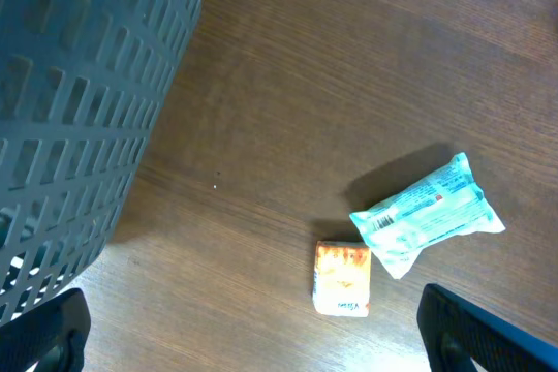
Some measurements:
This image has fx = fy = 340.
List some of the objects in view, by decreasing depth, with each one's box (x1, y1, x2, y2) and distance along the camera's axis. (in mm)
1. orange and white box: [313, 241, 371, 317], 347 mm
2. light blue tissue packet: [350, 153, 505, 279], 315 mm

